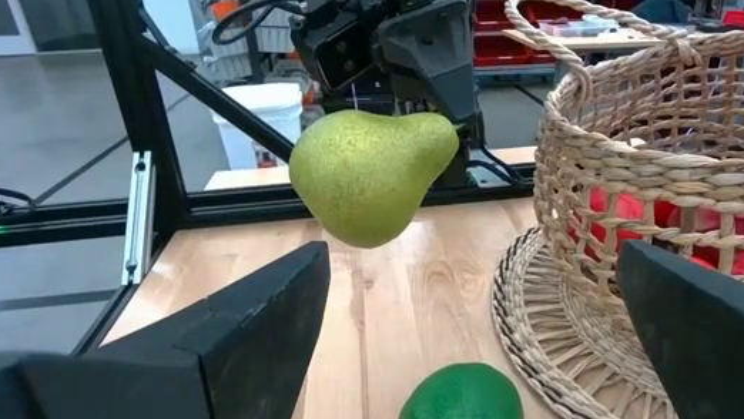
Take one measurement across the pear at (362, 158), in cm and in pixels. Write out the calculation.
Actual size ≈ 7.0 cm
Edges: (312, 124), (422, 199)
Apparent size = √((422 - 312)² + (199 - 124)²) = 133 px
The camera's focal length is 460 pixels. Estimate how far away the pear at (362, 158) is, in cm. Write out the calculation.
Distance from the camera = focal length · actual size / apparent size = 460 · 7.0 / 133 = 24.2 cm
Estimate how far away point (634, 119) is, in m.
0.46
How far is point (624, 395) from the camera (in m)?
0.33
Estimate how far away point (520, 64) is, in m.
4.04
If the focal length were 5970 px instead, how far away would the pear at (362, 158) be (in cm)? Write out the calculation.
Distance from the camera = focal length · actual size / apparent size = 5970 · 7.0 / 133 = 314.2 cm
